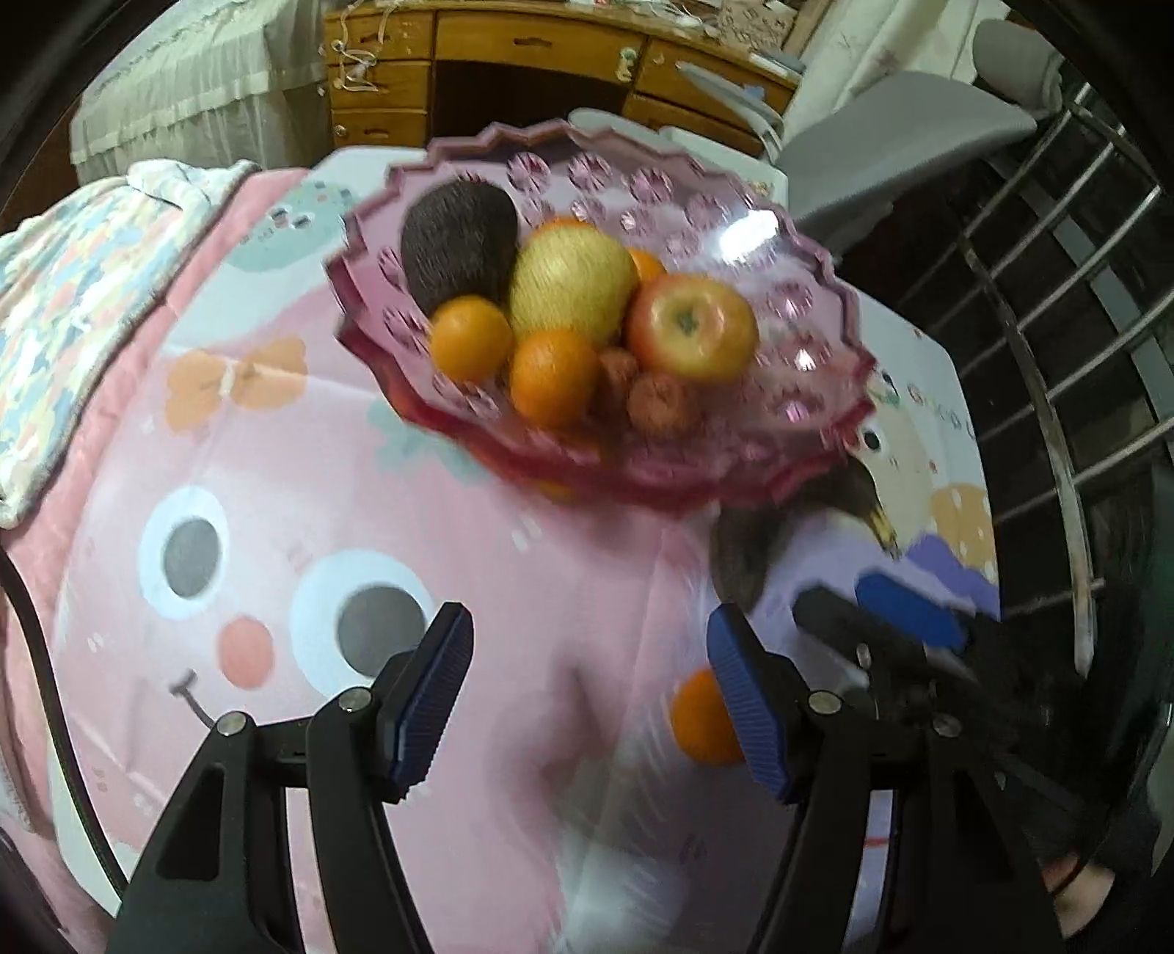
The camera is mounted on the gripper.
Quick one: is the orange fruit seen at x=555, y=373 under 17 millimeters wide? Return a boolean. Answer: false
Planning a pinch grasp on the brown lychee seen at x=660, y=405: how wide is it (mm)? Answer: Roughly 29 millimeters.
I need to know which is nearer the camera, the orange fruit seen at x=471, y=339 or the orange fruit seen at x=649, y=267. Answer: The orange fruit seen at x=471, y=339.
